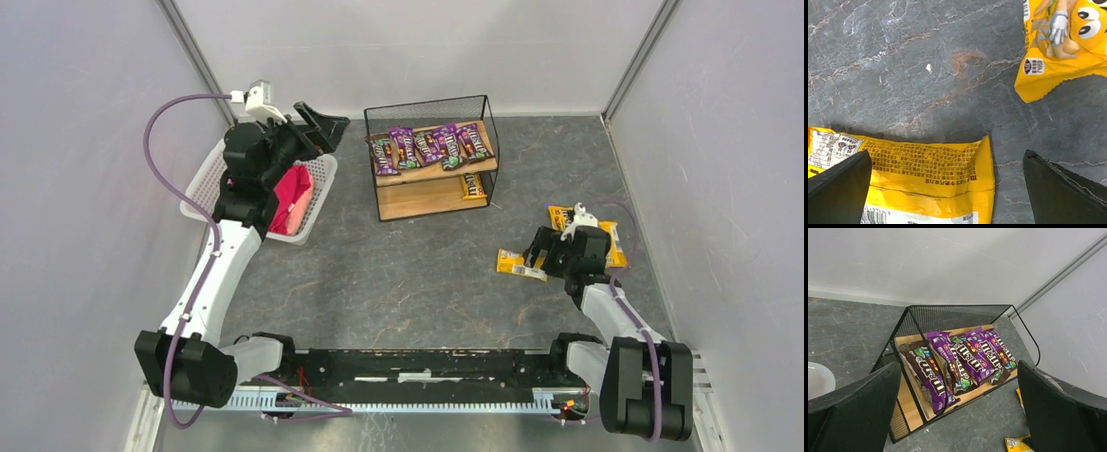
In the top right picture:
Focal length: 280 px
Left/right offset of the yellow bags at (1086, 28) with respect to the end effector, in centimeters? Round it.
6 cm to the right.
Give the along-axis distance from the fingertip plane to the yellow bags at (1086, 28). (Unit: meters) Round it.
About 0.03 m.
